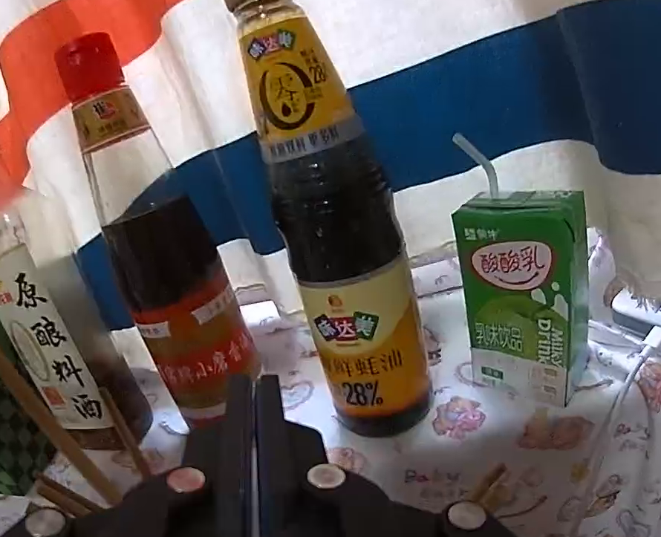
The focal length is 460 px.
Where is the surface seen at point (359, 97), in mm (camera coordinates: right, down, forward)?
(17, -88, 224)

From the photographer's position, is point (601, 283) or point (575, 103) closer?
point (575, 103)

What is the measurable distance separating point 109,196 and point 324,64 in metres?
0.134

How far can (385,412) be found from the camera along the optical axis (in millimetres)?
234

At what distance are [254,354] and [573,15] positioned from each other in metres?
0.248

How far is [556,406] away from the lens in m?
0.222

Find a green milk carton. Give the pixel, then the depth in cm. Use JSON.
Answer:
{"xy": [522, 289], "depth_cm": 21.6}

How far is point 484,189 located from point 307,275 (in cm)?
11.4

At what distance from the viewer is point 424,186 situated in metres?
0.251

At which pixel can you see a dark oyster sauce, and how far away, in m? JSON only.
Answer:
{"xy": [325, 230], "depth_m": 0.201}

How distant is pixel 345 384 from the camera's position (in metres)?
0.232

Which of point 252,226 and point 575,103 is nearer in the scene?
point 575,103

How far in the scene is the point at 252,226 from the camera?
247 millimetres

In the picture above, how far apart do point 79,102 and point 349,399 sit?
0.217 m

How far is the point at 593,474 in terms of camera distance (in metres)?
0.229

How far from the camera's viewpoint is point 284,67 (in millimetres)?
180

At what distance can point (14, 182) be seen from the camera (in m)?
0.237

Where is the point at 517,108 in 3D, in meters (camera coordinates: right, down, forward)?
(0.104, -0.084, 0.221)

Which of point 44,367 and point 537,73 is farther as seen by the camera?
point 44,367
